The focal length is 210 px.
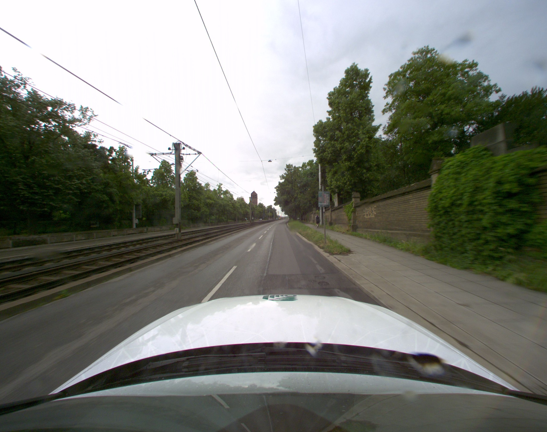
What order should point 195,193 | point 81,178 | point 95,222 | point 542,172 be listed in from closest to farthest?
point 542,172
point 81,178
point 95,222
point 195,193

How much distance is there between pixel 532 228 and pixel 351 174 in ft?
50.7

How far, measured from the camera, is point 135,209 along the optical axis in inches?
1213

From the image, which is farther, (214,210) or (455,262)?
(214,210)

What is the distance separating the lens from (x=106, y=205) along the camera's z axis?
23556 millimetres

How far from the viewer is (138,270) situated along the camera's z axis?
6732mm

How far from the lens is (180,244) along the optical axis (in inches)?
562

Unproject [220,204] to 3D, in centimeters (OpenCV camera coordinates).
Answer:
(-1545, -323, 6146)

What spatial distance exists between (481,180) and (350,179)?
14226 millimetres

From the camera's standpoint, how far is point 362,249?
8624mm

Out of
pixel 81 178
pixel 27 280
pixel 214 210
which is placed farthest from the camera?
pixel 214 210

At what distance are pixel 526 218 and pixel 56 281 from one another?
11597mm

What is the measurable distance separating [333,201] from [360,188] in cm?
498

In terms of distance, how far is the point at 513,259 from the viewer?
14.1 feet

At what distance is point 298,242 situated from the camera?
522 inches

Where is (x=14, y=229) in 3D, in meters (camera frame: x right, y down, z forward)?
(-28.27, 1.50, 23.24)

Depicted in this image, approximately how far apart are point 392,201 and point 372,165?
10.2 m

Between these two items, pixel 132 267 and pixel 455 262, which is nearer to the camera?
pixel 455 262

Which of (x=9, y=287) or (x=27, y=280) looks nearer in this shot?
(x=9, y=287)

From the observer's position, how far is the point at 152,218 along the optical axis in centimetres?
4272

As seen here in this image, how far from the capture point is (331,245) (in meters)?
9.86

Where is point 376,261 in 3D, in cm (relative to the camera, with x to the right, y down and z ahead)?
(321, 138, 644)

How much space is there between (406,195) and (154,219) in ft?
149
